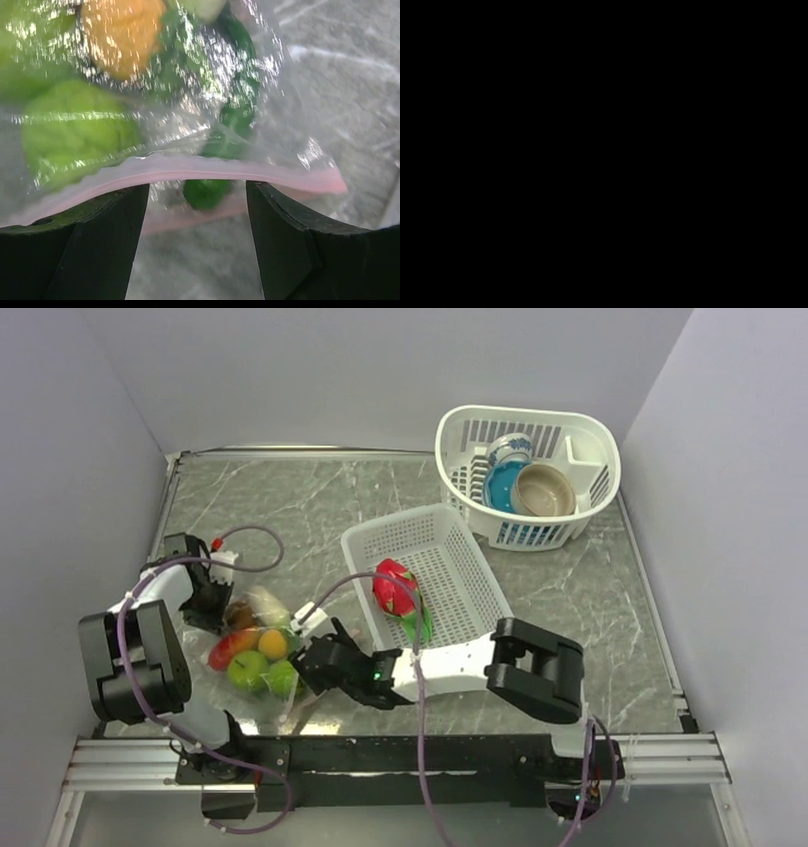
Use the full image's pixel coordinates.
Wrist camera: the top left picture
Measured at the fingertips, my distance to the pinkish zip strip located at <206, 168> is 0.021 meters.
